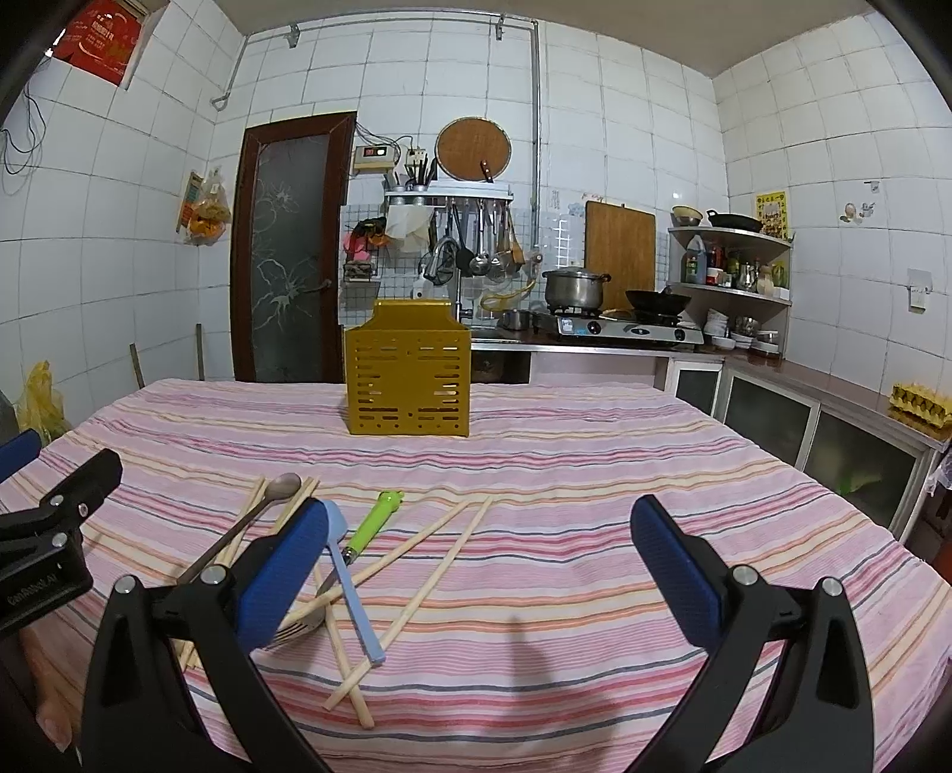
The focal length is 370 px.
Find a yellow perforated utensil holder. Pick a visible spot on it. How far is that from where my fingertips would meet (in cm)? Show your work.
Where the fingertips would meet: pixel (480, 492), depth ≈ 12.9 cm
Yellow perforated utensil holder: pixel (408, 358), depth ≈ 42.6 cm
Ahead = object depth − fingertip depth = 42.6 − 12.9 = 29.7 cm
Right of the fingertips ≈ -8.2 cm
Down from the fingertips ≈ -7.5 cm
Straight-line distance = √(ahead² + right² + down²) = √(29.7² + (-8.2)² + (-7.5)²) = 31.7 cm
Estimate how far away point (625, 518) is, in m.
0.27
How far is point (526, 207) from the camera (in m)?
1.63
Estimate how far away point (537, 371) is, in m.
1.28
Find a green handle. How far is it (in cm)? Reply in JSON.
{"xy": [388, 500], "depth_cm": 28.4}
